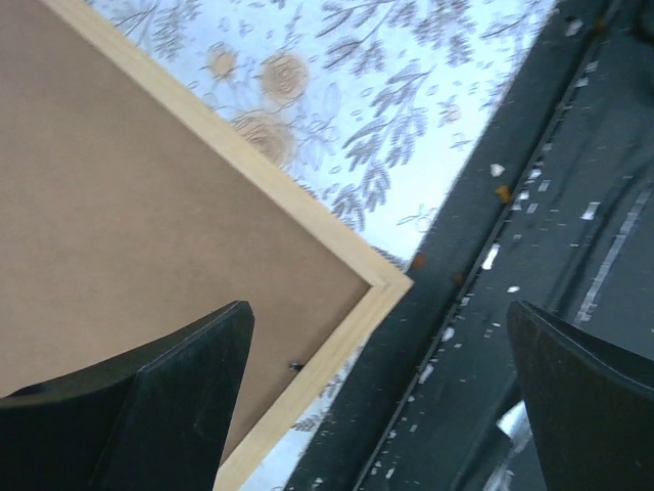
### hey which is nearer the gripper tips, the fern-print cloth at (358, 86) or the board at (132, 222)?
The fern-print cloth.

